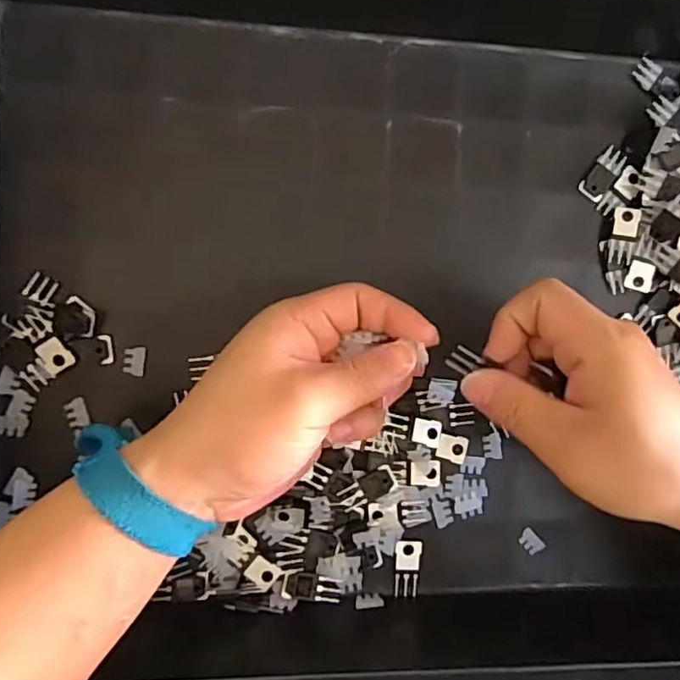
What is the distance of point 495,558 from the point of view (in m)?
0.356

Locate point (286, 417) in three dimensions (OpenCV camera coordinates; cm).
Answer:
(-2.0, 3.1, 24.6)

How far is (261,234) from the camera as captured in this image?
0.358 meters

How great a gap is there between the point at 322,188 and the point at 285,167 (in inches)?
0.93

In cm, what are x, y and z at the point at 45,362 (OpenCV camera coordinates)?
(-15.6, 1.2, 34.5)

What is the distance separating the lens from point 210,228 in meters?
0.354

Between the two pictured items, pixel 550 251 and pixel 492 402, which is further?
pixel 550 251

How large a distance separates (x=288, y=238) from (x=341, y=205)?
3.7 cm

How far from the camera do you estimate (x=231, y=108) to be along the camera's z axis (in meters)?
0.346

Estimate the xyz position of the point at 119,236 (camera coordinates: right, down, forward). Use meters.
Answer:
(-0.118, -0.057, 0.348)

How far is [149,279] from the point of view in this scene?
0.353 meters

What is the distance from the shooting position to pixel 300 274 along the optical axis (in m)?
0.364

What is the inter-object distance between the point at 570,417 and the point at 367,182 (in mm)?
185

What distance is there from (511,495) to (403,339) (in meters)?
0.146

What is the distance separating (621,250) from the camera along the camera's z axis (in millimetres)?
340

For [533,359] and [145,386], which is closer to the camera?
[533,359]

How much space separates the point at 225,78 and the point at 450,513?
11.25 inches

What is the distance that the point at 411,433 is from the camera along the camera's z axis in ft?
1.123

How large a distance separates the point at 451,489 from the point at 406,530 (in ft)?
0.119

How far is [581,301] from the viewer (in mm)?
248
